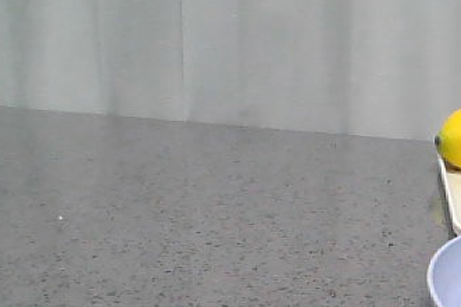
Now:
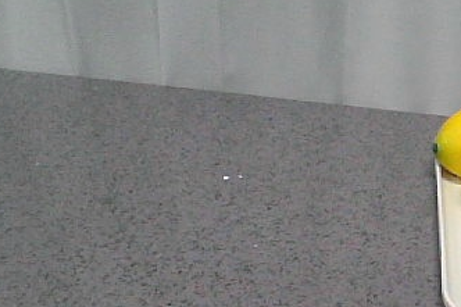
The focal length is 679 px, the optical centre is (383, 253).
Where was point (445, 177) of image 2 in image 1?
[448, 169]
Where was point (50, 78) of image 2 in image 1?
[81, 116]
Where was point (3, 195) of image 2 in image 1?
[40, 174]
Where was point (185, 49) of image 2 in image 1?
[206, 86]
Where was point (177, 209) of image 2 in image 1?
[201, 184]
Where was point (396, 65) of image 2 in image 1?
[397, 96]
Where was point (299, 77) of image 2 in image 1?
[309, 109]
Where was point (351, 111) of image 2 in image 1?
[358, 138]
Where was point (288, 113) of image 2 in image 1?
[299, 138]
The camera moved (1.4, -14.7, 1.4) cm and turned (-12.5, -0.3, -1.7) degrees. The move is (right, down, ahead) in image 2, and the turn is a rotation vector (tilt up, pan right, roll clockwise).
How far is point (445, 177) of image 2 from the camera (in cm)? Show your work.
In image 1: (448, 169)
Lens distortion: small
Corrected for the turn = (448, 169) rotated by (12.5, 0.3, 1.7) degrees = (460, 14)
Disparity in y = 14 - 177 = -163 px
Pixels from centre = 14 - 253 = -239 px
Depth = (focal length × move down - pixels from centre × move ahead) / disparity = (679 × (-14.7) - (-239) × 1.4) / (-163) = (-9981.3 - (-334.6)) / (-163) = -9646.7 / (-163) = 59.2 cm
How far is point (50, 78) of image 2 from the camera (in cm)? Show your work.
In image 1: (81, 116)
Lens distortion: small
Corrected for the turn = (81, 116) rotated by (12.5, 0.3, 1.7) degrees = (70, -57)
Disparity in y = -57 - 78 = -135 px
Pixels from centre = -57 - 253 = -310 px
Depth = (focal length × move down - pixels from centre × move ahead) / disparity = (679 × (-14.7) - (-310) × 1.4) / (-135) = (-9981.3 - (-434)) / (-135) = -9547.3 / (-135) = 70.7 cm
